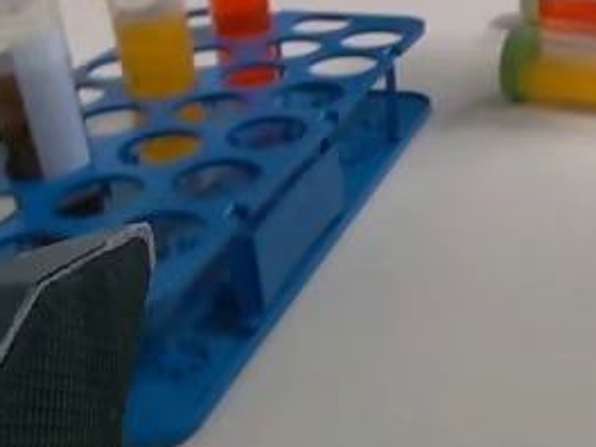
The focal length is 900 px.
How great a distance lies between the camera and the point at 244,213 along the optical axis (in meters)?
0.269

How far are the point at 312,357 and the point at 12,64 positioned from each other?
0.127 metres

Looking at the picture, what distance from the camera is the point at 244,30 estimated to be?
0.408 meters

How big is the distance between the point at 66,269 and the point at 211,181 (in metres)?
0.219

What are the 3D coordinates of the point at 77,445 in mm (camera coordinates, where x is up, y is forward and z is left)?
(-20, 82, 19)

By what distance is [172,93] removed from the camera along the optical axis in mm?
353

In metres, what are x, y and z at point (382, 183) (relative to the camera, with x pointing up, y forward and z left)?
(0.017, 0.372, -0.036)

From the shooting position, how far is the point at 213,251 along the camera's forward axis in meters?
0.253

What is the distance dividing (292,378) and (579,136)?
0.189m

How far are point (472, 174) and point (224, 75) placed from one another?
0.363 ft

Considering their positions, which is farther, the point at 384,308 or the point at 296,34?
the point at 296,34

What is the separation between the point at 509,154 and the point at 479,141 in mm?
19

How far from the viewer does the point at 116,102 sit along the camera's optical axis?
13.75 inches

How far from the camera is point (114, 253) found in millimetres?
94

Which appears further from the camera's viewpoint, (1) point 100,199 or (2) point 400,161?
(2) point 400,161

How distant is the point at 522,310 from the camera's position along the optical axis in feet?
0.926

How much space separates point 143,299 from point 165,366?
0.584 feet

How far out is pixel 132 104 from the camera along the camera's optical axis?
1.143 feet

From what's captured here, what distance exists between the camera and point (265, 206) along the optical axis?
0.280 meters

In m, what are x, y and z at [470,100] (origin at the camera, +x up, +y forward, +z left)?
(0.061, 0.434, -0.085)
